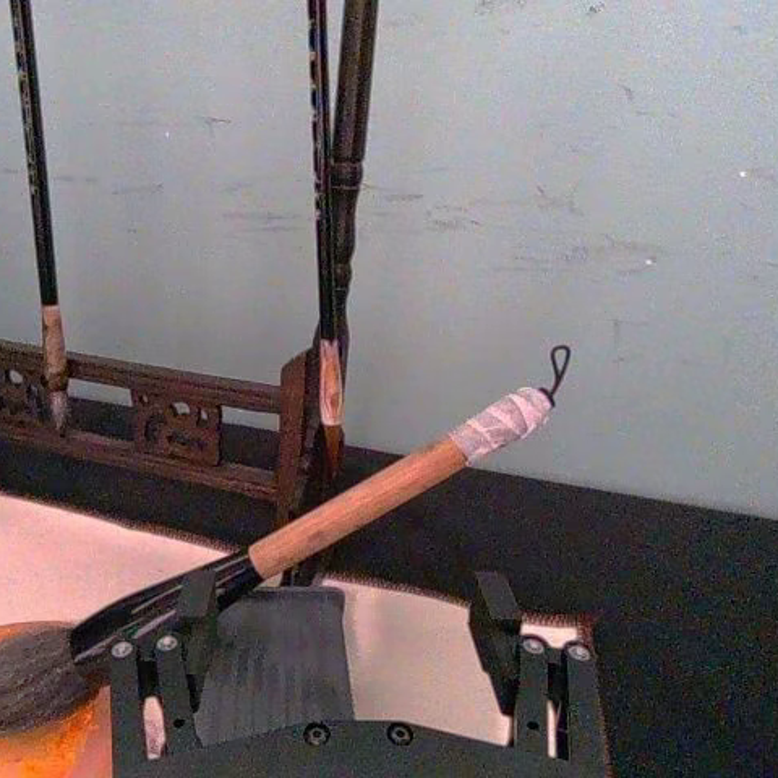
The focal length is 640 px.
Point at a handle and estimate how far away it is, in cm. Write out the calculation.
Location: (519, 414)
Edge pixels: (253, 562), (548, 398)
Apparent span = √((548 - 253)² + (562 - 398)²) = 338 px
Physical span ≈ 11.6 cm
Depth = focal length × physical span / apparent span = 640 × 11.6 / 338 = 22.0 cm
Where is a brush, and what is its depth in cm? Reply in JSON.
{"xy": [29, 679], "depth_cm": 22.5}
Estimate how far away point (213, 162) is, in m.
0.433
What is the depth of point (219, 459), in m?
0.321
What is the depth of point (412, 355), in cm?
44.3
